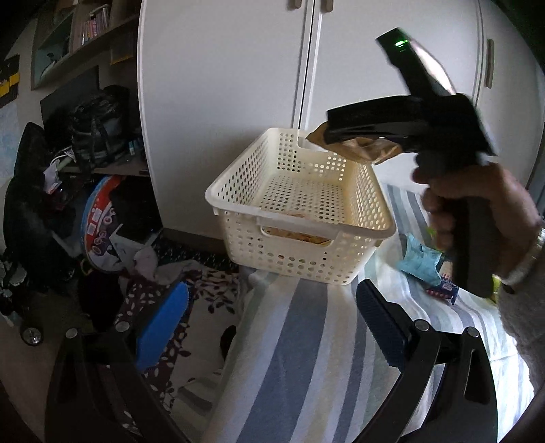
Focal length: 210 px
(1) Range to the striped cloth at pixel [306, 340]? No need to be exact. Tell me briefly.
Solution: 15cm.
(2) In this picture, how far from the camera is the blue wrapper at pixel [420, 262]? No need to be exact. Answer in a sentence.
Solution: The depth is 24cm.
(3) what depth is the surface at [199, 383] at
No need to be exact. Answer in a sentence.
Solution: It's about 32cm away.
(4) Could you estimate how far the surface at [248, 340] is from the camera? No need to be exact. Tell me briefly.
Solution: About 15cm.
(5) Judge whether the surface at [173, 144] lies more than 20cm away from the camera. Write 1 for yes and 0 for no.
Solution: 1
